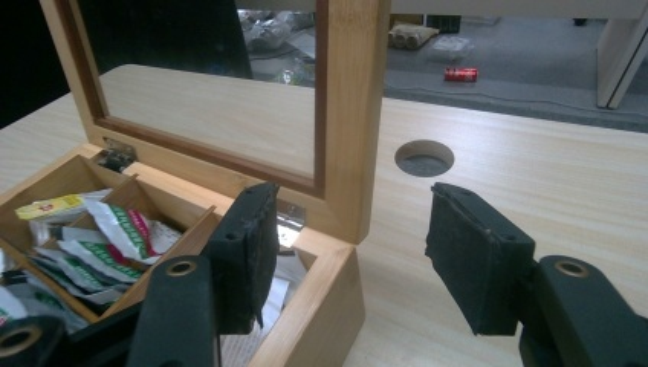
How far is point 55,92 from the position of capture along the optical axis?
0.784 metres

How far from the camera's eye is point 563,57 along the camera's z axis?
1.548 meters

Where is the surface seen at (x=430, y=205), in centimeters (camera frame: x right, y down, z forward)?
(8.0, 1.7, 25.0)

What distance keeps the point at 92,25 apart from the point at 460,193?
24.0cm

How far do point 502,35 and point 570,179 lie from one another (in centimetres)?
188.8

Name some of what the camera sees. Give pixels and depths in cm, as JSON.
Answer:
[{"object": "box wall", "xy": [321, 305], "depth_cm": 13.1}]

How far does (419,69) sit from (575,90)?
0.659 metres

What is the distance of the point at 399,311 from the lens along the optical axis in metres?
0.197

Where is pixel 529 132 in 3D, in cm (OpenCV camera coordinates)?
(18.3, -4.6, 29.4)

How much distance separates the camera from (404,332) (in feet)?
0.619

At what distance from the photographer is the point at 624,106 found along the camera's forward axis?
123.8 cm

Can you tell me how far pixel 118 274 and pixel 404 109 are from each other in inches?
11.39

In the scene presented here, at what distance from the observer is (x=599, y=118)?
1223 mm

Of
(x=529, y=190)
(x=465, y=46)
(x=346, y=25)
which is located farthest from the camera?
(x=465, y=46)

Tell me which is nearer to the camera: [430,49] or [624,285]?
[624,285]

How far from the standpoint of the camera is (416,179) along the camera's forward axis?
27.2cm

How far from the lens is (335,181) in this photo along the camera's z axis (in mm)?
141
